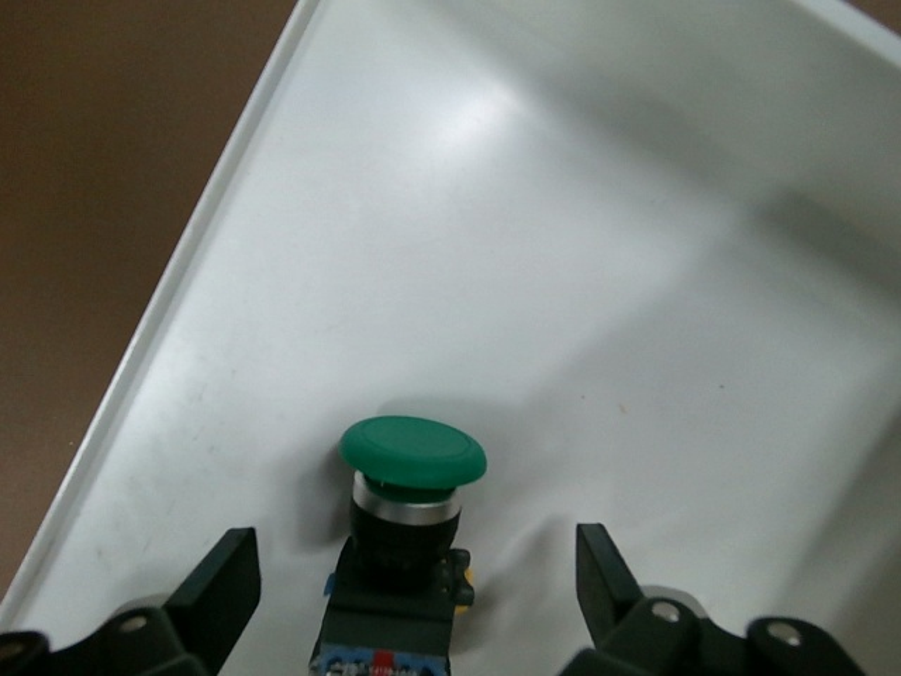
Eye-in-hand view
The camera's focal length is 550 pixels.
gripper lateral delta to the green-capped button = 0.1 inches to the left.
